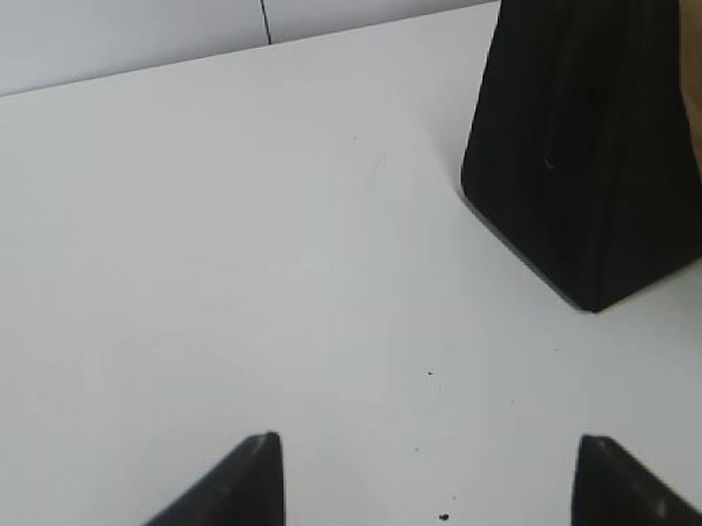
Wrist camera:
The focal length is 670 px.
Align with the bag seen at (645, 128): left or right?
right
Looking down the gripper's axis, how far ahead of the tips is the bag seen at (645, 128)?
about 247 mm
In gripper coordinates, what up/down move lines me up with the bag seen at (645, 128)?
up by 39 mm
